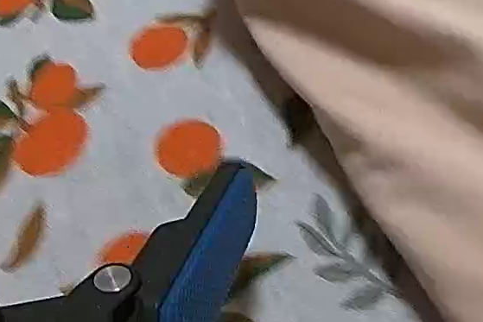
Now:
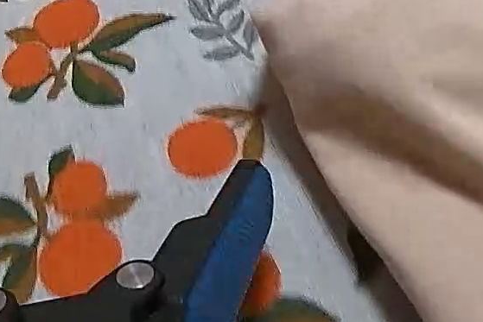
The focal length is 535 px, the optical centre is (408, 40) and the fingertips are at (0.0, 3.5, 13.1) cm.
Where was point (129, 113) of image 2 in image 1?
[97, 24]
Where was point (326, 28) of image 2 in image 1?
out of view
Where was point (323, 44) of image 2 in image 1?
out of view
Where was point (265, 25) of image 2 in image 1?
out of view
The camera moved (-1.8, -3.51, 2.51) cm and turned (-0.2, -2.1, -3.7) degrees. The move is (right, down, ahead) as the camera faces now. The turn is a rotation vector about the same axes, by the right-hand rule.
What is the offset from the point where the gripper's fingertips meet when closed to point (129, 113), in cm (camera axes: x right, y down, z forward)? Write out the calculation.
Match in image 1: (97, 24)
Lens distortion: too large to triangulate
Depth ≈ 14.4 cm
Right of the camera ≈ -8.4 cm
Down from the camera ≈ 2.2 cm
Offset = (right, down, depth) - fingertips = (-8.4, 2.2, 14.4) - (0.0, 3.5, 13.1) = (-8.4, -1.3, 1.3) cm
Between the fingers? no
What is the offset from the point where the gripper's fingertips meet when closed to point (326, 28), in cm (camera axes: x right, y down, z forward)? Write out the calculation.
Match in image 1: out of view, so can't triangulate
Depth ≈ 13.7 cm
Right of the camera = (x - centre x) × depth / focal length = (326 - 408) × 13.7 / 535 = -2.1 cm
Down from the camera = (y - centre y) × depth / focal length = (28 - 40) × 13.7 / 535 = -0.3 cm
Offset = (right, down, depth) - fingertips = (-2.1, -0.3, 13.7) - (0.0, 3.5, 13.1) = (-2.1, -3.8, 0.6) cm
Between the fingers? no
